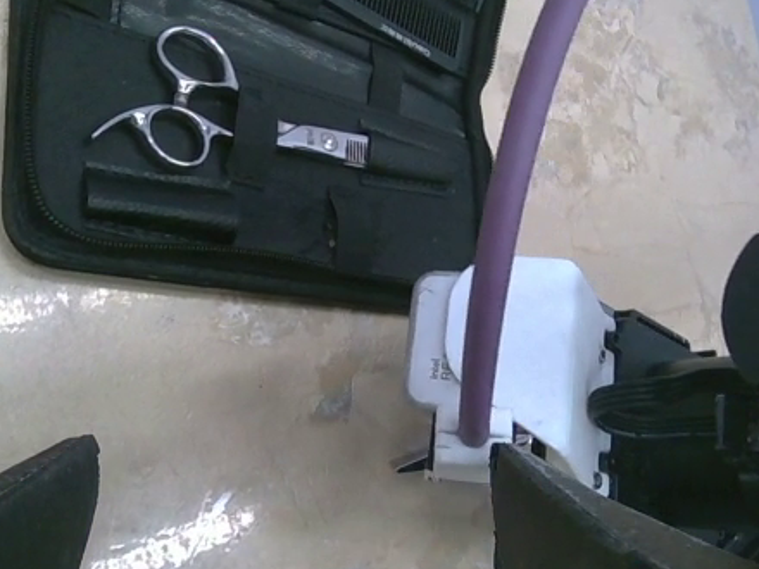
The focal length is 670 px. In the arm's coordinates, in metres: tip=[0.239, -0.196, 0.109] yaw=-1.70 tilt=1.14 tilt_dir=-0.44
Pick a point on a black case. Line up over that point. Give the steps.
Black case: at (266, 219)
Going straight down, the gripper lands at: (140, 464)
Error right in the image ≈ 0.039 m
Error up in the image ≈ 0.092 m
Image right, in the arm's axes = (cos(yaw), sin(yaw)) = (cos(-1.70), sin(-1.70)) = (-0.129, -0.992)
Image up, in the arm's axes = (-sin(yaw), cos(yaw)) = (0.992, -0.129)
Move = error right * image right + error up * image up = 0.039 * (-0.129, -0.992) + 0.092 * (0.992, -0.129) = (0.086, -0.051) m
Goal = tip + move = (0.239, -0.196) + (0.086, -0.051) = (0.325, -0.247) m
Length of the move = sqrt(0.086^2 + (-0.051)^2) = 0.100 m
Lined up before the move (within 0.02 m)? 0.100 >= 0.02, so no
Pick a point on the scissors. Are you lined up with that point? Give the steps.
Scissors: at (326, 142)
Going straight down, the gripper lands at: (140, 464)
Error right in the image ≈ 0.065 m
Error up in the image ≈ 0.130 m
Image right, in the arm's axes = (cos(yaw), sin(yaw)) = (cos(-1.70), sin(-1.70)) = (-0.129, -0.992)
Image up, in the arm's axes = (-sin(yaw), cos(yaw)) = (0.992, -0.129)
Move = error right * image right + error up * image up = 0.065 * (-0.129, -0.992) + 0.130 * (0.992, -0.129) = (0.121, -0.081) m
Goal = tip + move = (0.239, -0.196) + (0.121, -0.081) = (0.360, -0.277) m
Length of the move = sqrt(0.121^2 + (-0.081)^2) = 0.146 m
Lined up (within 0.02 m)? 0.146 >= 0.02, so no
